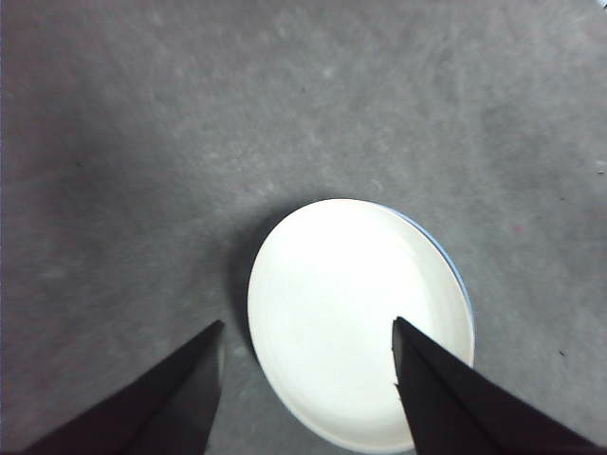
How far should the hand move laterally to line up with the white plate located at (344, 265)? [mm] right 30
Would a 340 millimetres advance of the TCP along its approach vector fall short of the white plate located at (344, 265)? nope
